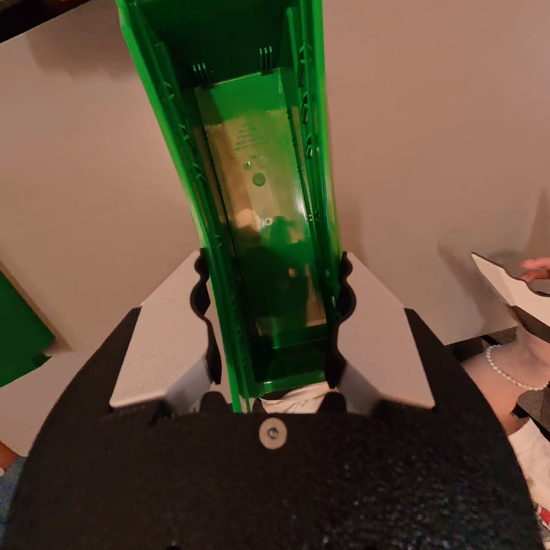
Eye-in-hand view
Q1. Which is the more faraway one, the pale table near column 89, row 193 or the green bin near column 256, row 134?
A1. the pale table

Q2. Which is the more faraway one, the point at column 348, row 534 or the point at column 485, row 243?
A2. the point at column 485, row 243

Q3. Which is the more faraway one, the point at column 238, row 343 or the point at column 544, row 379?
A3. the point at column 544, row 379

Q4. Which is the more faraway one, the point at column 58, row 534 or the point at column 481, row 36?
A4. the point at column 481, row 36

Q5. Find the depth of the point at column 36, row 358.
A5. 35.7 cm

